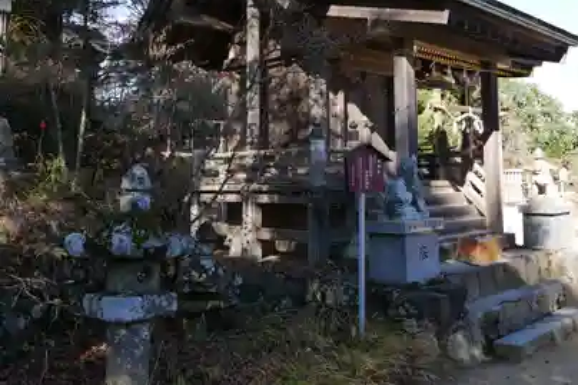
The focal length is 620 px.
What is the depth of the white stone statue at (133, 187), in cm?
425.4
